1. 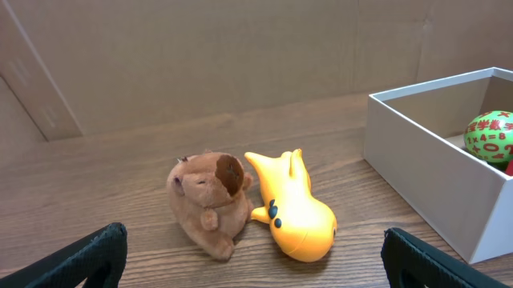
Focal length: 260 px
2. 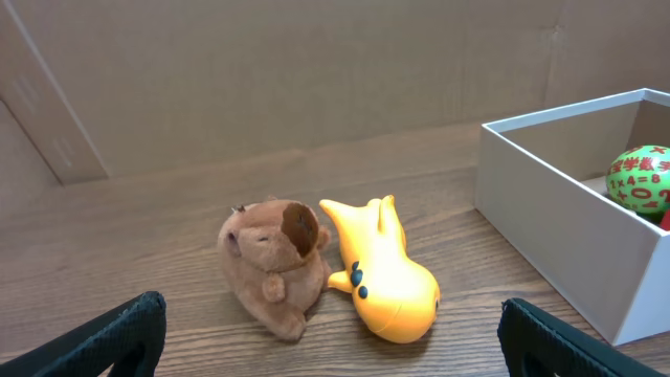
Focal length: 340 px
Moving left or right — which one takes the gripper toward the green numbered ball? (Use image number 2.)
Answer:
right
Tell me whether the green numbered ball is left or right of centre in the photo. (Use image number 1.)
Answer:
right
